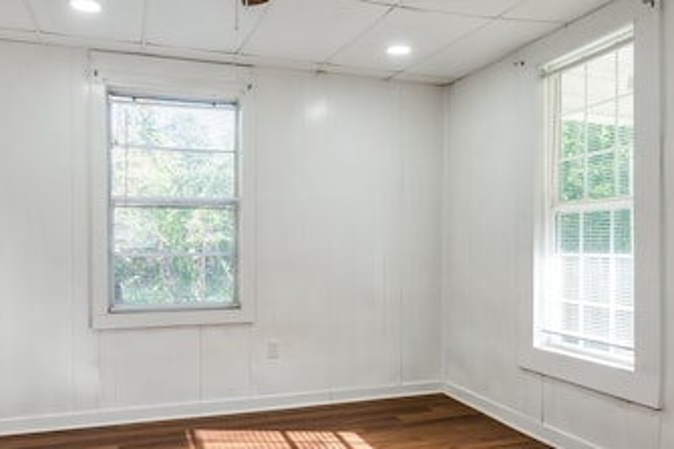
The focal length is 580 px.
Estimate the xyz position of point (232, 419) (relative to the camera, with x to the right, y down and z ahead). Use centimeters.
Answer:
(-75, 140, 404)

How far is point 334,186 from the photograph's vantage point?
458 centimetres

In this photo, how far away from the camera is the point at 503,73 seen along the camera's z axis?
4.19 metres

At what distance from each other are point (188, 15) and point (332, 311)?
233 cm

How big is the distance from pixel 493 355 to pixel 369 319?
101 centimetres

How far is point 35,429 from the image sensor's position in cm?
377

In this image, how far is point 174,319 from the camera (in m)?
4.09

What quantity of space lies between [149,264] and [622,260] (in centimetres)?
309

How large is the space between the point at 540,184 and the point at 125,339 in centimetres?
300

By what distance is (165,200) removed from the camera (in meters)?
4.19

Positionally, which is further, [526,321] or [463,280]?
[463,280]

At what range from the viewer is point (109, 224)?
403 cm

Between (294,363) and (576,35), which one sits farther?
(294,363)

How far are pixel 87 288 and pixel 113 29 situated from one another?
1.69 metres

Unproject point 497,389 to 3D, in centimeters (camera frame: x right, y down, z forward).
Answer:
(117, 121, 413)

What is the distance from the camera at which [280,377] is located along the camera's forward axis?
436cm

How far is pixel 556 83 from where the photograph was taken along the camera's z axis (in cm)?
377

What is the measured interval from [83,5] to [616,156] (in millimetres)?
3089

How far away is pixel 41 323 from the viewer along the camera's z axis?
3846mm

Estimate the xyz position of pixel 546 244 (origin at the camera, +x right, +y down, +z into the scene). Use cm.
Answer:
(137, 14, 377)

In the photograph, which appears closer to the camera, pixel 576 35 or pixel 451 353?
pixel 576 35
